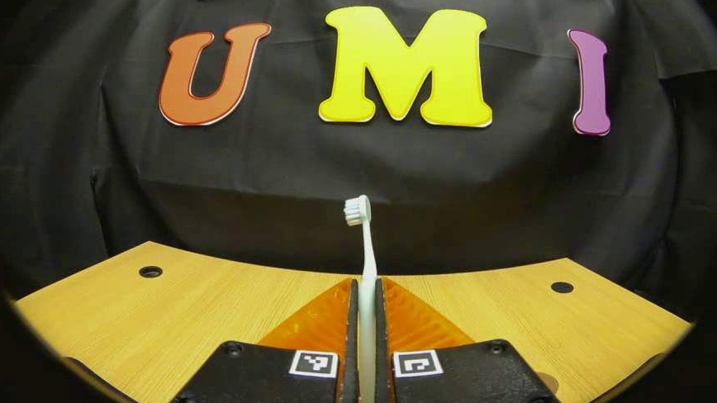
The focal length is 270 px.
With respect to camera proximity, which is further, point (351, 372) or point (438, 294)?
point (438, 294)

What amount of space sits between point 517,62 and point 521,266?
0.531 meters

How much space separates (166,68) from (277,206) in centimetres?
50.4

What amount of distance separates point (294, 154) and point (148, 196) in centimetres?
41.4

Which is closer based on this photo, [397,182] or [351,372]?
[351,372]

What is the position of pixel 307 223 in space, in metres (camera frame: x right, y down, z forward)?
(-0.099, 0.050, 0.509)

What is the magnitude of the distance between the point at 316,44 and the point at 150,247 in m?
0.672

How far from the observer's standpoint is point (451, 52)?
42.1cm

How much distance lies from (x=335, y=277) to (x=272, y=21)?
0.655 m

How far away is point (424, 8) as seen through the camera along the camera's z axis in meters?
0.404

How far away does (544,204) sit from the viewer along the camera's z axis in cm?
47.8

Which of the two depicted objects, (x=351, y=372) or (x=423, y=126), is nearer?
(x=351, y=372)

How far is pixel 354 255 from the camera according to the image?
0.527 meters

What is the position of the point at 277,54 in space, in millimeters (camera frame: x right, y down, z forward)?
(-175, -342, 456)

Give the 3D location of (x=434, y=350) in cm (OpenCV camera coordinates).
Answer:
(2.4, 5.8, 7.3)

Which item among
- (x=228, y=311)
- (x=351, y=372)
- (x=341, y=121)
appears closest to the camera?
(x=351, y=372)

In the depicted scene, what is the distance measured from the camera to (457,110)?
44.4 centimetres

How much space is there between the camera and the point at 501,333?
304 millimetres

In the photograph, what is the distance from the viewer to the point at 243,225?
51.6cm

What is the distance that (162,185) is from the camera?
19.45 inches

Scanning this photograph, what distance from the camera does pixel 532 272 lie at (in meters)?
0.489

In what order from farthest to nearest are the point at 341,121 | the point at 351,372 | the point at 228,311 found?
the point at 341,121
the point at 228,311
the point at 351,372

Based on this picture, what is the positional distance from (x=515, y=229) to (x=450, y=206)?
178mm
